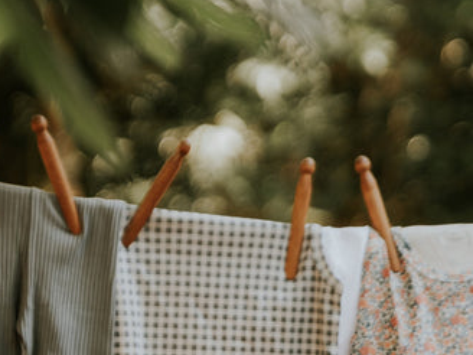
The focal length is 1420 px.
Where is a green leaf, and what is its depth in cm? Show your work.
Pixel: (62, 85)
Edges: (18, 13), (114, 159)
Size in pixels = sqrt((114 - 18)^2 + (159 - 13)^2) = 175 px
Actual size: about 13.1 cm
Distance from the camera = focal length * actual size / size in pixels = 1420 * 13.1 / 175 = 106.3 cm
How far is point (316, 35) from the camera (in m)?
1.107
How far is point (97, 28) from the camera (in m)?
1.072
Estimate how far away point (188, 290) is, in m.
1.268
